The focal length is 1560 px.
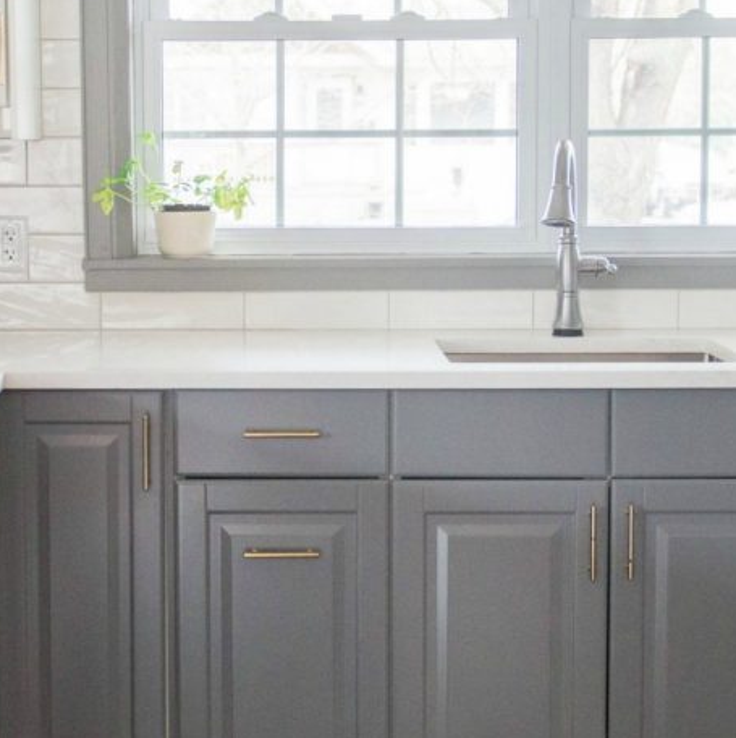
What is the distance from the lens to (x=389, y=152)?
10.9ft

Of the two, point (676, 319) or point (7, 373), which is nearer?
point (7, 373)

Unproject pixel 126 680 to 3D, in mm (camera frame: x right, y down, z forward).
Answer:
(-407, 530, 2769)

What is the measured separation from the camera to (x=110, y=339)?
10.3 feet

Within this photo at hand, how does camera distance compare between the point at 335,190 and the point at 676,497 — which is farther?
the point at 335,190

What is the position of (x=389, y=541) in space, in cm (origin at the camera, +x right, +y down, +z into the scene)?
(4, 29, 270)

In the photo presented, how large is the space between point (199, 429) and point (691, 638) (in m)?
0.91

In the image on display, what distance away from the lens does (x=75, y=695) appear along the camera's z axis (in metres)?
2.78

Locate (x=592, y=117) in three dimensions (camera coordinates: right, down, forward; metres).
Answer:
(0.48, -0.54, 3.27)

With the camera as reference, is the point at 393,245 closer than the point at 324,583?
No

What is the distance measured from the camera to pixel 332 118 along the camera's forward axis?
3.33m

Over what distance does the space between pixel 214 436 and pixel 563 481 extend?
0.60 meters

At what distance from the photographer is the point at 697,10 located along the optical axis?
3.21 meters

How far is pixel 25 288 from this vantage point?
328 cm

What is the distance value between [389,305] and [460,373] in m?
0.63

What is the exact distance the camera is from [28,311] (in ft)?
10.8

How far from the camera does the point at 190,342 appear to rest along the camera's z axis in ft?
10.1

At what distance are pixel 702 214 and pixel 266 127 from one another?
3.13ft

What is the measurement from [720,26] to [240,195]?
1069mm

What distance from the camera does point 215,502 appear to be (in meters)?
2.71

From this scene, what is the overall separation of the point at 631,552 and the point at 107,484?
898 mm
